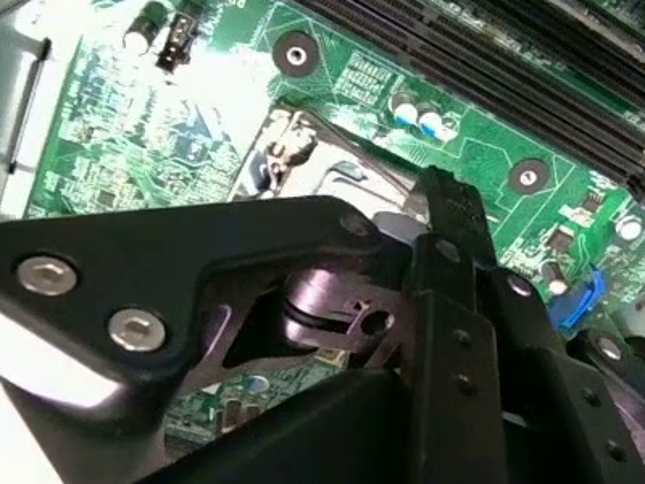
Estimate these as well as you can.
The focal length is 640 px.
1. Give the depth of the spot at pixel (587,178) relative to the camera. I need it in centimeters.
about 18.4 cm
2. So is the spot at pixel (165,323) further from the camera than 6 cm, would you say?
yes
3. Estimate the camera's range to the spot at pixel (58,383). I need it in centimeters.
about 7.0 cm
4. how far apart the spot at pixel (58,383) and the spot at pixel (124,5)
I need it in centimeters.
about 12.0 cm
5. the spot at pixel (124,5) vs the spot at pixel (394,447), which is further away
the spot at pixel (124,5)
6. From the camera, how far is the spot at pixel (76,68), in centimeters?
about 17.2 cm
